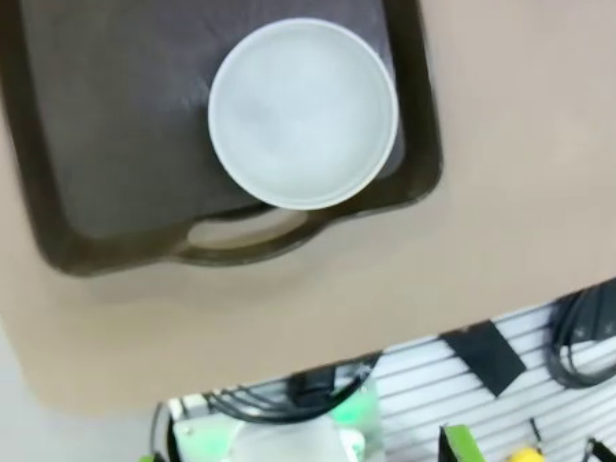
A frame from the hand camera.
Operator: How far is the point at (141,124) from me, looking through this camera?
Robot: 310 mm
Operator: What's the as-the-crow-flies distance from the point at (115,394) to the point at (141,124)?
Robot: 216 mm
Operator: The point at (8,398) or the point at (14,54): which one is farther away from the camera?
Robot: the point at (8,398)
